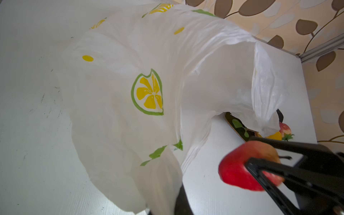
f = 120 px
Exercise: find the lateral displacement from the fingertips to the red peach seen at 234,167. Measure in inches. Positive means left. -3.1
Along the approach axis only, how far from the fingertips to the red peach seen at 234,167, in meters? 0.040
